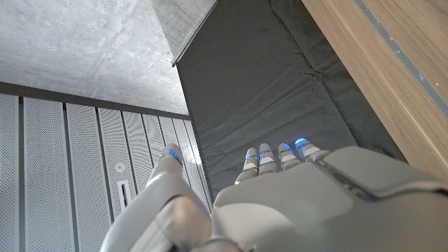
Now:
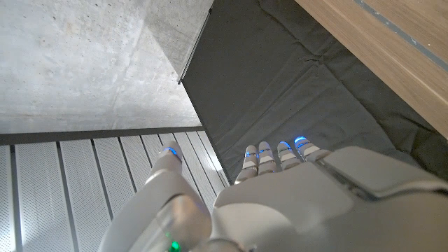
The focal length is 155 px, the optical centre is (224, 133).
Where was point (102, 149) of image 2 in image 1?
[75, 117]
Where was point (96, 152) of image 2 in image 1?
[66, 119]
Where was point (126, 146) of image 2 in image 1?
[103, 119]
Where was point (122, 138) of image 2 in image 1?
[100, 109]
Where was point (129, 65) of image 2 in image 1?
[121, 32]
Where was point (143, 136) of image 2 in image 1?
[124, 113]
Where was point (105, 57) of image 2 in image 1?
[93, 15]
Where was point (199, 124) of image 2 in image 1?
[187, 113]
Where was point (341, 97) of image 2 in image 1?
[332, 118]
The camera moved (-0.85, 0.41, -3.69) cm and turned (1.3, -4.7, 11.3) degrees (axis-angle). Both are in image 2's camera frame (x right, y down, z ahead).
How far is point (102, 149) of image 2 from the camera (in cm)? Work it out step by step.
Match in image 1: (75, 117)
Lens distortion: small
Corrected for the turn = (75, 117) rotated by (-1.3, 4.7, -11.3) degrees = (98, 148)
Disparity in x = 98 - 102 = -4 px, too small to triangulate
Depth ≈ 133.1 cm
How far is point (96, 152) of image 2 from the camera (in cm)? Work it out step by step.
Match in image 1: (66, 119)
Lens distortion: small
Corrected for the turn = (66, 119) rotated by (-1.3, 4.7, -11.3) degrees = (90, 151)
Disparity in x = 90 - 96 = -6 px, too small to triangulate
Depth ≈ 128.9 cm
